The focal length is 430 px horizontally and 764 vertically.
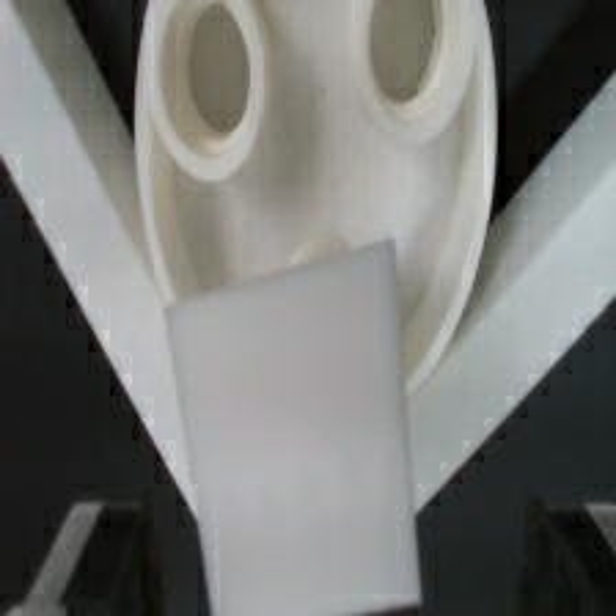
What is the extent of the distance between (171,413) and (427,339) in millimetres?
82

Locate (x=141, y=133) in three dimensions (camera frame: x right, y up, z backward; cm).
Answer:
(-4.9, 2.7, -12.5)

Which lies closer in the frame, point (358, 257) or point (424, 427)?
point (358, 257)

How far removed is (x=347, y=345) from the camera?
6.7cm

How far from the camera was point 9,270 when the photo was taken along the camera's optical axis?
6.32 inches

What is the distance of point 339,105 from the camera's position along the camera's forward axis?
142 mm

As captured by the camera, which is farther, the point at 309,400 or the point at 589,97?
the point at 589,97

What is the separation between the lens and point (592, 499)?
0.572 ft

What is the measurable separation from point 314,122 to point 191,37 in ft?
0.139

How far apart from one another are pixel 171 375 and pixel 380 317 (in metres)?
0.090

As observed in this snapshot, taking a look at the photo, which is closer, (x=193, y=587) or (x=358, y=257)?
(x=358, y=257)

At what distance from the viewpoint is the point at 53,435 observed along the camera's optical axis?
172mm

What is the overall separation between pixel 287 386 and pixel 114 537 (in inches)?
1.30

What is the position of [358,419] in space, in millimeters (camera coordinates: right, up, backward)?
(7, -10, -69)

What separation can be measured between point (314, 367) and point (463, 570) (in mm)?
141

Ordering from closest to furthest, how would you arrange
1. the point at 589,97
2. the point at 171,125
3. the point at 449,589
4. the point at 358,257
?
the point at 358,257 < the point at 171,125 < the point at 589,97 < the point at 449,589

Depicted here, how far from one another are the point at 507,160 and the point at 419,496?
72 millimetres

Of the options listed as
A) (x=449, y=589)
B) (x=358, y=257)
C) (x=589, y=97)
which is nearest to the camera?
(x=358, y=257)

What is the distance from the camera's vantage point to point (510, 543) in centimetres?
17.8

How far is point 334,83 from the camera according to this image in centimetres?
14.1

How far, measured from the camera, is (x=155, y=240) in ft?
0.431

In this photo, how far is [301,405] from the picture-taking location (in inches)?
2.70

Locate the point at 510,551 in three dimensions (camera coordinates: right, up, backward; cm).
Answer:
(8.1, -5.7, -17.9)
